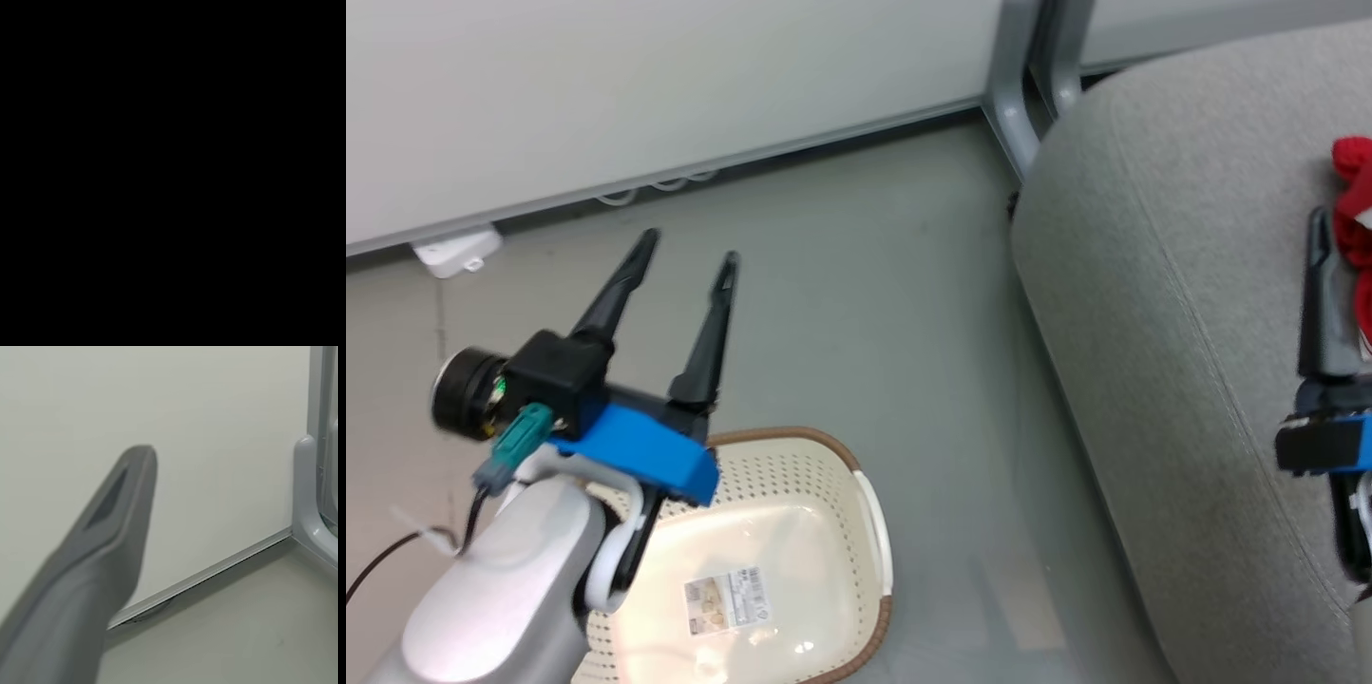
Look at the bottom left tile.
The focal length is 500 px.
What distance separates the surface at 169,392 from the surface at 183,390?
They're about 2.0 cm apart.
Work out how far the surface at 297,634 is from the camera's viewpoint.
Depth: 76.0 cm.
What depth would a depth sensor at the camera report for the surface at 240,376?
Estimated at 63.3 cm.
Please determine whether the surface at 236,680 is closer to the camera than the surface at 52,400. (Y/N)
N
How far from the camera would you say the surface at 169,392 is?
Its depth is about 59.8 cm.
